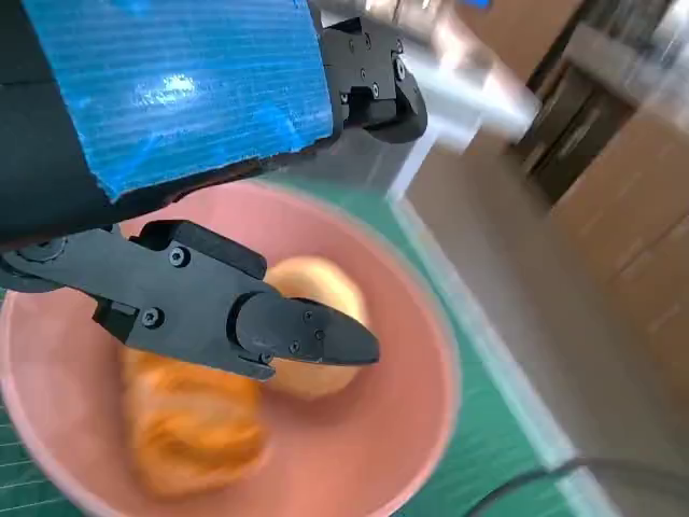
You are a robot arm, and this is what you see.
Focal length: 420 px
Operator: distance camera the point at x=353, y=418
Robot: ~0.241 m
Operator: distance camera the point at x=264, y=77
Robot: ~0.065 m
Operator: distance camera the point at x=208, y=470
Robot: ~0.168 m
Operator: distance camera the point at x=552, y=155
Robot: ~2.648 m
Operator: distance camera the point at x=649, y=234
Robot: ~2.032 m
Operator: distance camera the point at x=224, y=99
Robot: ~0.061 m
